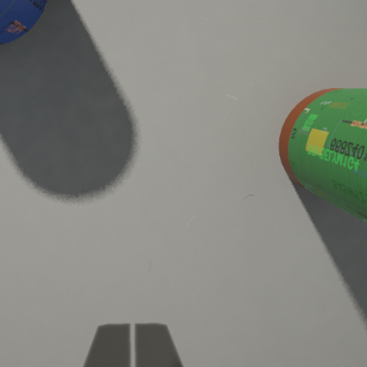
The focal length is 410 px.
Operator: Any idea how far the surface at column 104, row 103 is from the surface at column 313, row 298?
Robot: About 201 mm
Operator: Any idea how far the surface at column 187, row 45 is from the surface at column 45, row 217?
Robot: About 140 mm
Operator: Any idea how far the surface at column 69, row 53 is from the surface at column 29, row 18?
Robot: About 33 mm
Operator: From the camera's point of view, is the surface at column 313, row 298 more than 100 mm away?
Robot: Yes
